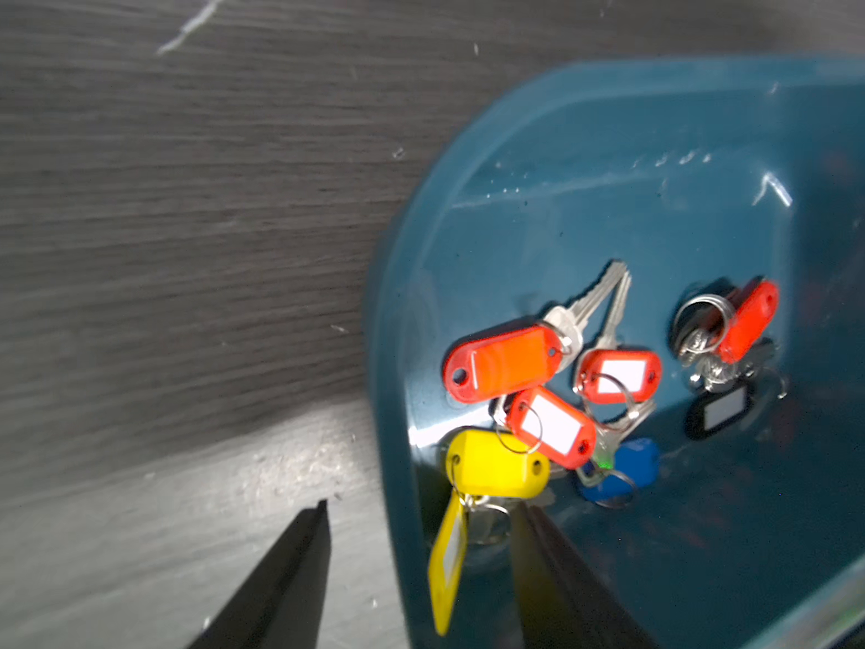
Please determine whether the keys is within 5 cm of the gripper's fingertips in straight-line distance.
No.
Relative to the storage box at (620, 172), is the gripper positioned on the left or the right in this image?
Left.
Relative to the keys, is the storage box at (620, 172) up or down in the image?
Up.
